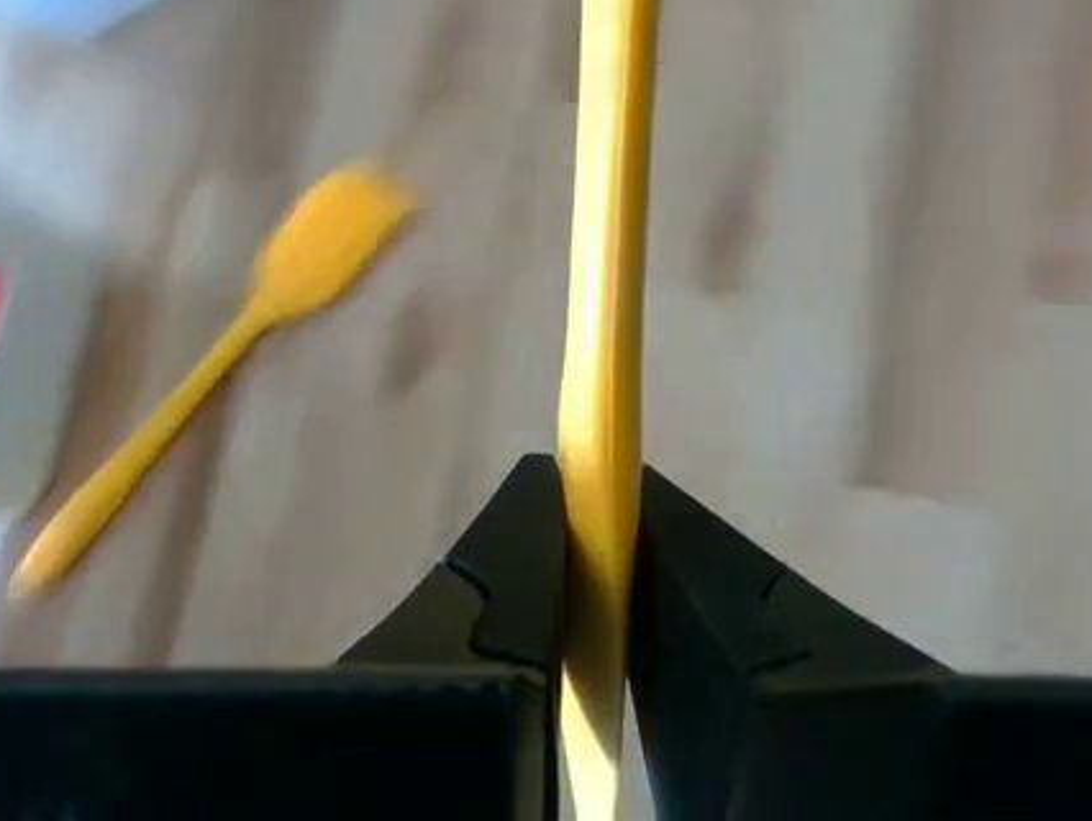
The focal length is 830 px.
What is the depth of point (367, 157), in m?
0.332
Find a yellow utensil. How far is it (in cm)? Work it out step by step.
Location: (349, 214)
Edge pixels: (35, 590), (381, 174)
Size in the image = √((381 - 35)² + (590 - 174)²) = 541 px
True size ≈ 20.8 cm
Depth = focal length · true size / size in the image = 830 · 20.8 / 541 = 31.9 cm
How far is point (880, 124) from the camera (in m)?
0.292
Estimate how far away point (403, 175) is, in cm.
32.7
